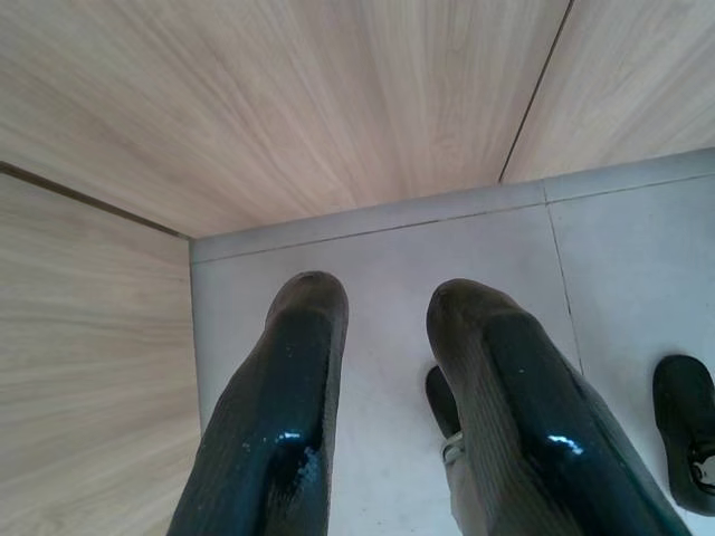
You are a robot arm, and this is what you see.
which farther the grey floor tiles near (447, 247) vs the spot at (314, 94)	The grey floor tiles near (447, 247).
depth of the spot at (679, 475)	57.8 cm.
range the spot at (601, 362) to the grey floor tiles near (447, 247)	26.7 cm.
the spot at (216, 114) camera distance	35.9 cm.
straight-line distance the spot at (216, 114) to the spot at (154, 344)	36.6 cm.
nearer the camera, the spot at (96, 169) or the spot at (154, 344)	The spot at (96, 169).
